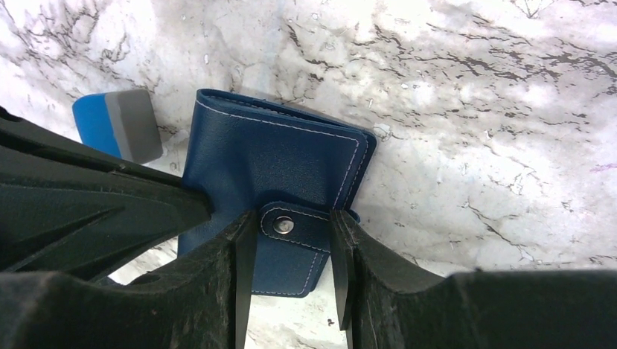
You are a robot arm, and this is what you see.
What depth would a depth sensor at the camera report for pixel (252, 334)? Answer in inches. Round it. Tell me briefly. Maybe 9 inches.
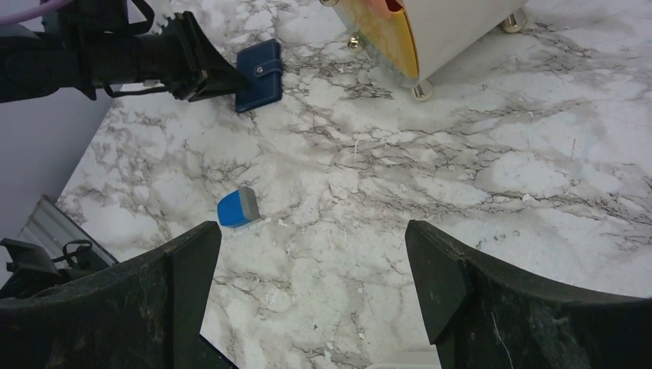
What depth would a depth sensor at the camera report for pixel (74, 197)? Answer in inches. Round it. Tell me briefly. Maybe 24 inches.
